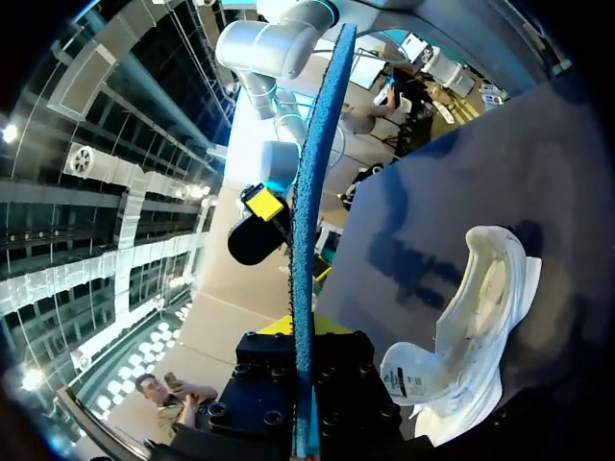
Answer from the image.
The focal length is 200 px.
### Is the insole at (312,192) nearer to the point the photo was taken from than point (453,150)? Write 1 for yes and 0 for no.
1

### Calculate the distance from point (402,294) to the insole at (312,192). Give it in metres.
0.424 m.

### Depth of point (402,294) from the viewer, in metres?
0.400 m.

